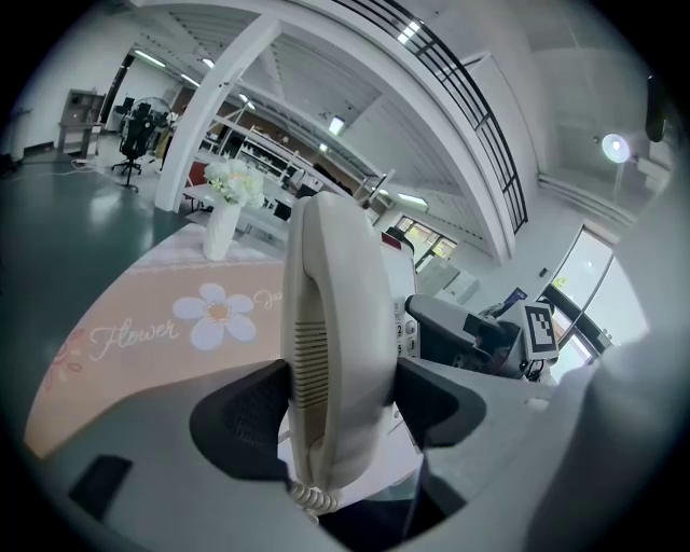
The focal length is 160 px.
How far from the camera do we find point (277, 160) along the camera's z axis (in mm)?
4886

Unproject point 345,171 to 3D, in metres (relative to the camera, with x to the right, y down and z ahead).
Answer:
(0.068, -3.932, 5.409)

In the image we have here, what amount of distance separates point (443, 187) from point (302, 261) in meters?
3.543

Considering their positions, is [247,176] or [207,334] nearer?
[207,334]

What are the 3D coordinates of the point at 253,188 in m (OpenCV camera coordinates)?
(-0.202, -0.203, 0.313)

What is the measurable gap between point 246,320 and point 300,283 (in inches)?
12.61

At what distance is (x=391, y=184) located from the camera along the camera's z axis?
13.212 ft

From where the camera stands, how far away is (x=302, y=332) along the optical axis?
0.292 feet

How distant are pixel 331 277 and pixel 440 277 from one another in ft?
13.387

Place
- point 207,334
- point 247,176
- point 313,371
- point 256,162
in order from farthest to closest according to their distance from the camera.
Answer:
point 256,162, point 247,176, point 207,334, point 313,371

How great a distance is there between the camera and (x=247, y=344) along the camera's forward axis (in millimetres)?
288

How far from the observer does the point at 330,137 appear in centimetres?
136.9

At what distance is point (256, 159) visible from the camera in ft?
15.248

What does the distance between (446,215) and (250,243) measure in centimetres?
445.8

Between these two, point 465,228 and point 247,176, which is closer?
point 247,176

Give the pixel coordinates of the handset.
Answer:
(333, 302)

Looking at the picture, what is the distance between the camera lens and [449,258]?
12.598 feet

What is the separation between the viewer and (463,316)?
126mm
